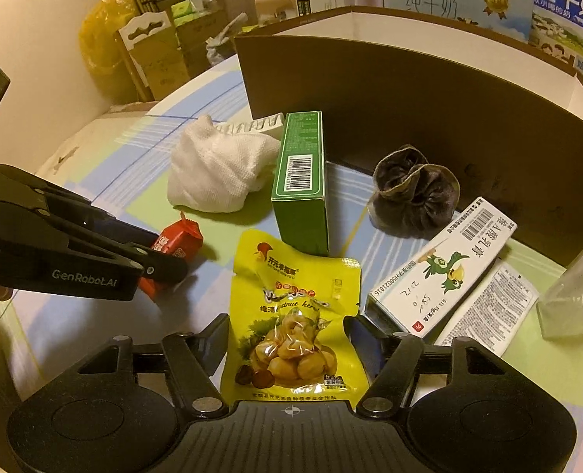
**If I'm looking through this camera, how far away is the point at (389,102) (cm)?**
18.7 cm

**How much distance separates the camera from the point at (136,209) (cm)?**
26.6 cm

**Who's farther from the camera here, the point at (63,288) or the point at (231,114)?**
the point at (231,114)

